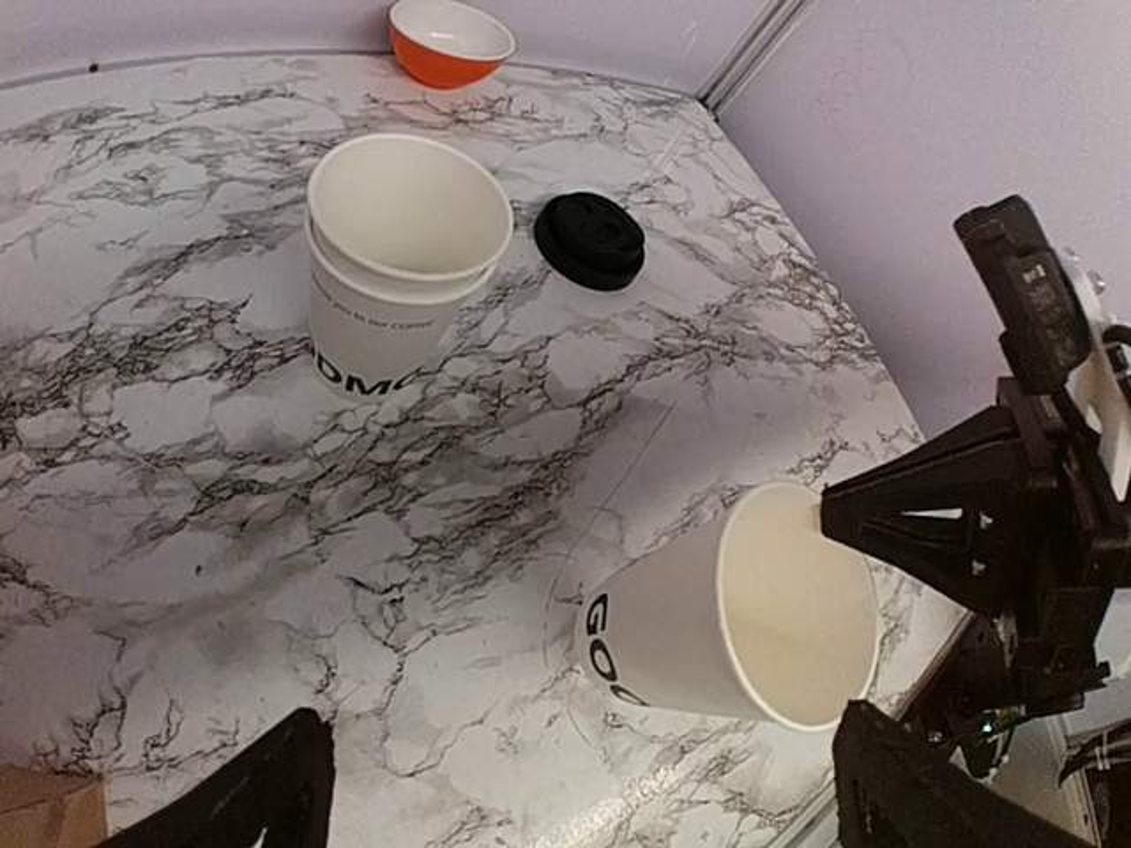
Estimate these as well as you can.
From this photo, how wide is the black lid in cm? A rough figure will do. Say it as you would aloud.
eight centimetres
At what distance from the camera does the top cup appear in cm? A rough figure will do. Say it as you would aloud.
twenty-six centimetres
